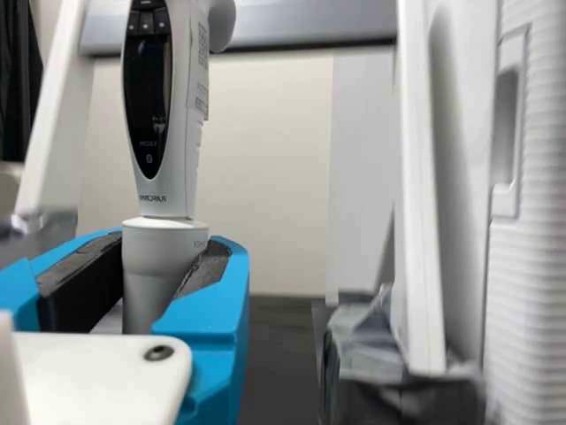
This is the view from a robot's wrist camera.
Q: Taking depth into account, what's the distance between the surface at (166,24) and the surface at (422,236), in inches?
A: 7.5 in
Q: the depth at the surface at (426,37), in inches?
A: 10.8 in
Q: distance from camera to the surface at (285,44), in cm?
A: 29.4 cm
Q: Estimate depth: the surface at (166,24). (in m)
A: 0.111 m
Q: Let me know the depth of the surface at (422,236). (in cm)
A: 24.3 cm
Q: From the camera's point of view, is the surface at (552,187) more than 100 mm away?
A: yep
